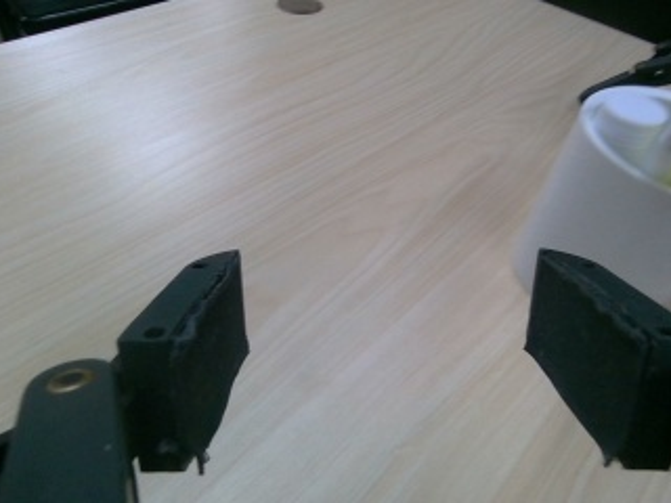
> Distance of the surface at (361, 399) from the lens?
Options: 21.0 cm | 11.7 cm
21.0 cm
> what is distance of the surface at (267, 139) to the camera
Options: 15.7 cm | 32.8 cm
32.8 cm
> What's the depth to the surface at (189, 99)?
Options: 102.3 cm | 35.4 cm | 60.2 cm
35.4 cm
> Work out which of the surface at (657, 68) and the surface at (152, 447) is closer to the camera.
Options: the surface at (152, 447) | the surface at (657, 68)
the surface at (152, 447)
> How far does the surface at (141, 361) sit from the surface at (361, 399)?
Options: 25.1 cm | 15.8 cm | 6.3 cm | 10.0 cm
15.8 cm
> What depth does the camera see the surface at (252, 468) at?
Options: 75.9 cm | 18.8 cm | 37.8 cm
18.8 cm
